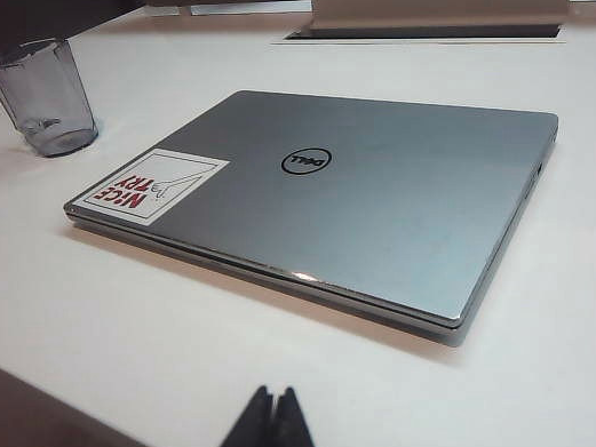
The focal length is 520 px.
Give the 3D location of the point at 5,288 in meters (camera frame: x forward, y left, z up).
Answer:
(0.383, 0.206, -0.046)

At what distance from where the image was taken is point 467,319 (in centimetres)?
27.2

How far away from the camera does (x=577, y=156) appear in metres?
0.37

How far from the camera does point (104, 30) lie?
103.7 centimetres

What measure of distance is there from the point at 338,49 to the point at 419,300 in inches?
19.34

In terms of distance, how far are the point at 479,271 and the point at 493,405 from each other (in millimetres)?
69

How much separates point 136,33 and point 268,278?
79.4 centimetres

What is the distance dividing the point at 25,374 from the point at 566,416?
283 millimetres

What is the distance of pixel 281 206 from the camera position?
0.36 metres

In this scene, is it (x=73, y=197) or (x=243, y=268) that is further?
(x=73, y=197)

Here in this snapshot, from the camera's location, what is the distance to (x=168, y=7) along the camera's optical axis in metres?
1.05

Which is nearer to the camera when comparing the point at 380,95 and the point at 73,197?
the point at 73,197

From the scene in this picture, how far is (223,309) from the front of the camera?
318mm

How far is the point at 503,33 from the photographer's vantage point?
60.9 cm

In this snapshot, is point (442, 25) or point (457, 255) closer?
point (457, 255)

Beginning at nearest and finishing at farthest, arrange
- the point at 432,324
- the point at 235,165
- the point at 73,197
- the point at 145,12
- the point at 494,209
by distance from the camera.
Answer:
1. the point at 432,324
2. the point at 494,209
3. the point at 235,165
4. the point at 73,197
5. the point at 145,12

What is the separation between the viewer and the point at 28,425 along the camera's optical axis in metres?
0.33

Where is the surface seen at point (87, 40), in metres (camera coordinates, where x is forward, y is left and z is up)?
(0.988, 0.392, 0.342)

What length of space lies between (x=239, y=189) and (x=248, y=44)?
1.496 ft

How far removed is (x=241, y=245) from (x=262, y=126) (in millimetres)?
172

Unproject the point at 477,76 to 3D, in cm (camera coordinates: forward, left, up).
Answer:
(52.3, -18.4, 15.2)

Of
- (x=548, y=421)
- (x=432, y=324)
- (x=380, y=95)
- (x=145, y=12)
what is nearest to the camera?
(x=548, y=421)

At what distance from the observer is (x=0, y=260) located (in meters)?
0.41
